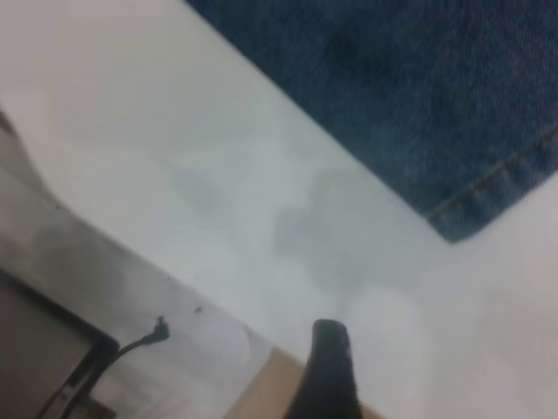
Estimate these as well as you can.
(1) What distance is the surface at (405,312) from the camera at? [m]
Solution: 0.239 meters from the camera.
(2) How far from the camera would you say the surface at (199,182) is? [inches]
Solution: I'd say 9.0 inches.
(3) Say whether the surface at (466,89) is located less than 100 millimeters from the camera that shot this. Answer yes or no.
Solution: no
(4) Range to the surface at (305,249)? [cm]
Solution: The surface at (305,249) sits about 23.3 centimeters away.
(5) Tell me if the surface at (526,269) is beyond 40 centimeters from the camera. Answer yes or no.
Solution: no
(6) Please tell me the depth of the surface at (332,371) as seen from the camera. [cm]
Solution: Looks like 10.1 centimeters.
